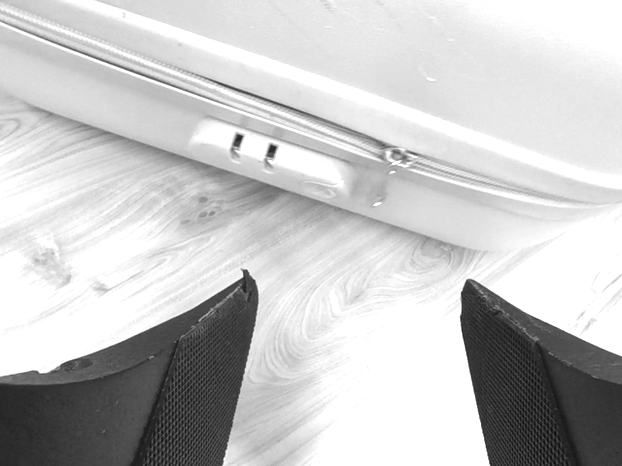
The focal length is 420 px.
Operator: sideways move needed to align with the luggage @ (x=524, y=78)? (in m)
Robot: Something like 0.056 meters to the right.
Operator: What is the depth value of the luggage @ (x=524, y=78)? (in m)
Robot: It's roughly 0.143 meters from the lens.
